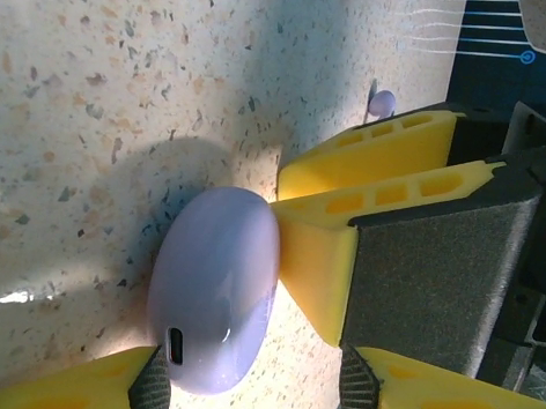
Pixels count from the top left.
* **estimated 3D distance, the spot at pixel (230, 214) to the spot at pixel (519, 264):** 0.07 m
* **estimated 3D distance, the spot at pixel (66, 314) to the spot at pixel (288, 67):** 0.10 m
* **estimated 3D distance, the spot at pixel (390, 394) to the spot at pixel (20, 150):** 0.07 m
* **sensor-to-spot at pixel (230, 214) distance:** 0.10 m
